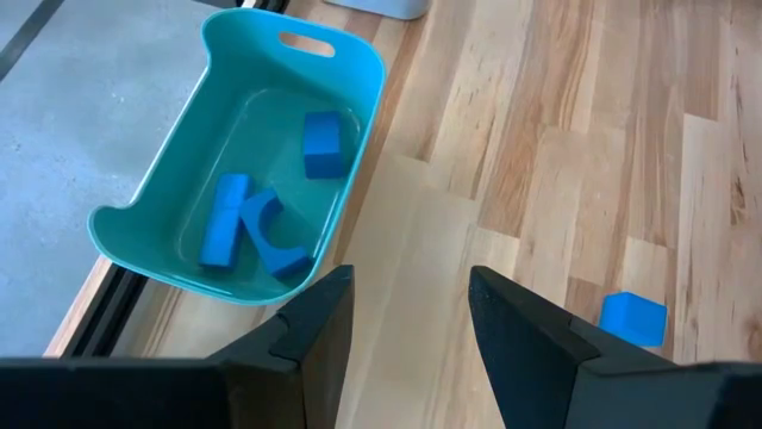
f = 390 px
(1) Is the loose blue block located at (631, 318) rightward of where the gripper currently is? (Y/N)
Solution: Y
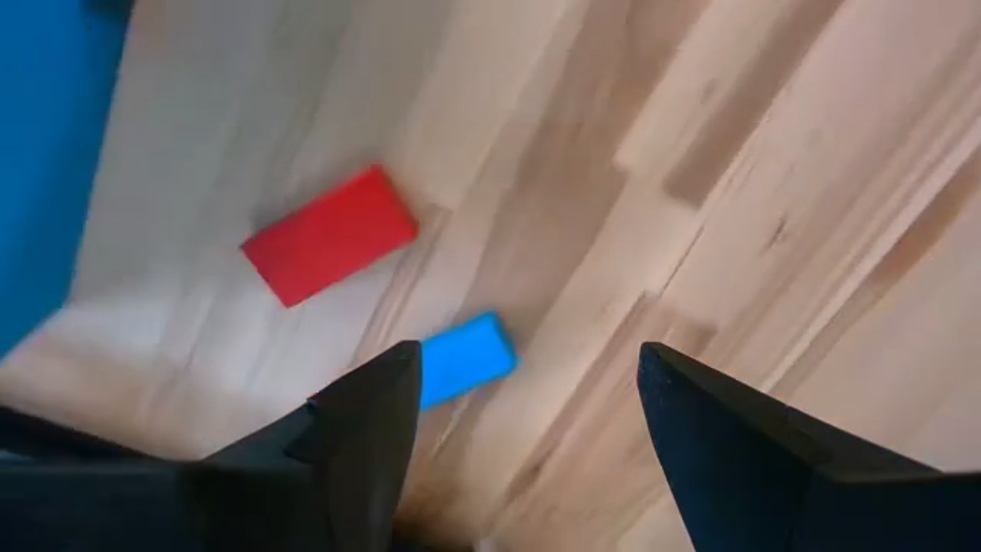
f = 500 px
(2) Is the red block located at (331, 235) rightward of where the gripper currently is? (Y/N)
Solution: N
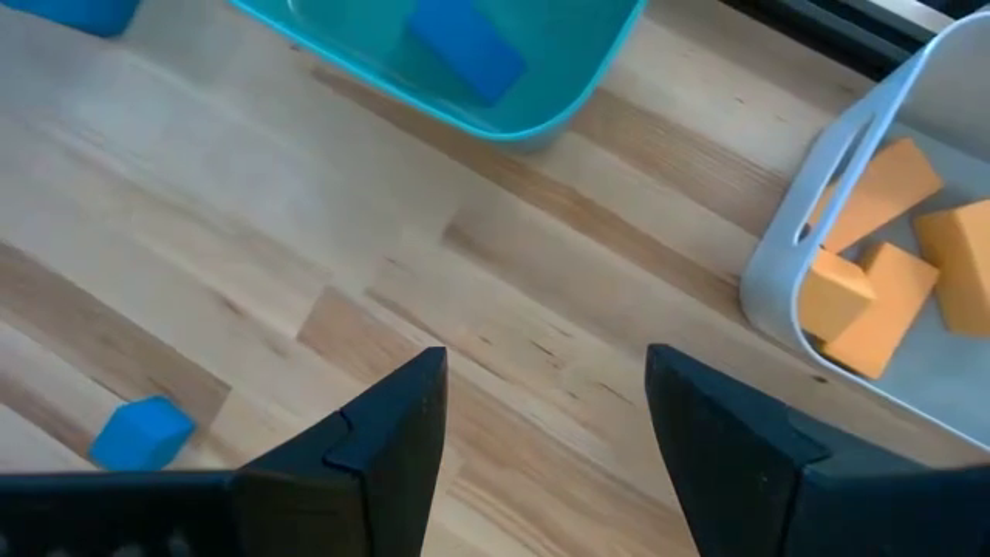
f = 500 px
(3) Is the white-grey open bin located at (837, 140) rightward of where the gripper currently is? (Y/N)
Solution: Y
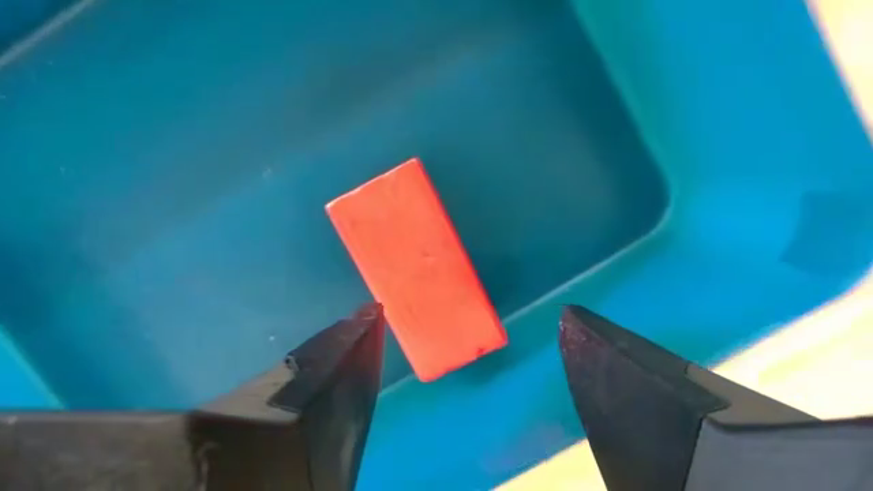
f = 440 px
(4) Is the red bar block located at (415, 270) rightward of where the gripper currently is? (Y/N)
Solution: N
